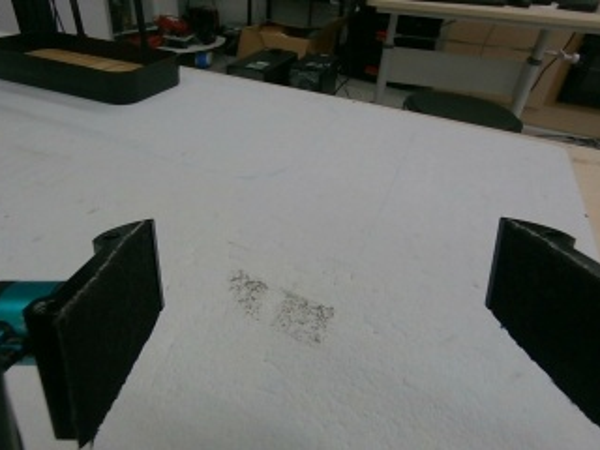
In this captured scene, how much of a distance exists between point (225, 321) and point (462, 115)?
1079 mm

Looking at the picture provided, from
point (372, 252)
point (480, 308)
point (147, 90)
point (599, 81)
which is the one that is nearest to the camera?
point (480, 308)

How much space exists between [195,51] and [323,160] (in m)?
2.671

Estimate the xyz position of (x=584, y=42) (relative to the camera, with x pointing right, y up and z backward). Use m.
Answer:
(1.525, 0.984, -2.250)

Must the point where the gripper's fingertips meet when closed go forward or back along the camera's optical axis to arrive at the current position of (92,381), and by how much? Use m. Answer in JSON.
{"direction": "back", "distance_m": 0.045}

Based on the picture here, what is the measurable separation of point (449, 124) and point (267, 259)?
0.267m

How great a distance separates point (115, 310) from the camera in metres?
0.075

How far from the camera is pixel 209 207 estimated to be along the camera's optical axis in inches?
9.54

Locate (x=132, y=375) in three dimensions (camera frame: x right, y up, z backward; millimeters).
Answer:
(-62, -56, -147)

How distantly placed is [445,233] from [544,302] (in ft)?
0.520

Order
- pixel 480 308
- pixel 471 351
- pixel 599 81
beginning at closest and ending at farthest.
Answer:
1. pixel 471 351
2. pixel 480 308
3. pixel 599 81

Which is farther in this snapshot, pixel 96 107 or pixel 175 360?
pixel 96 107

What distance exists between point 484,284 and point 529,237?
0.126 metres

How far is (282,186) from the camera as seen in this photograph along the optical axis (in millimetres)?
269

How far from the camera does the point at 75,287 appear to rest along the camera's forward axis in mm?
66

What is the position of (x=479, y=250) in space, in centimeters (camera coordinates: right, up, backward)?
(9.8, -1.4, -22.9)

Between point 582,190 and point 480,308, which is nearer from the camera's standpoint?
point 480,308

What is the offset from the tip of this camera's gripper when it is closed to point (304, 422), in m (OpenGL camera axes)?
(-0.002, -0.061, -0.026)

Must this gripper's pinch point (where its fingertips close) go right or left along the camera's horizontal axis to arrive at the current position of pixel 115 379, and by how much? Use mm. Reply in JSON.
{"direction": "left", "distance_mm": 38}

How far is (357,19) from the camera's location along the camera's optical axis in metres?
2.606

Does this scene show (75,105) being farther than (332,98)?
No

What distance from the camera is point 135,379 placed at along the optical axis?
14.5 centimetres

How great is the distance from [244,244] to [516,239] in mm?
144

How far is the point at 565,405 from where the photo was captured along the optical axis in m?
0.154

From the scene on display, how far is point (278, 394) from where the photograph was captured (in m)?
0.146

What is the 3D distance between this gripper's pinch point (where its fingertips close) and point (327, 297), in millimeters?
82

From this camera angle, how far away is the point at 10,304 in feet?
0.224
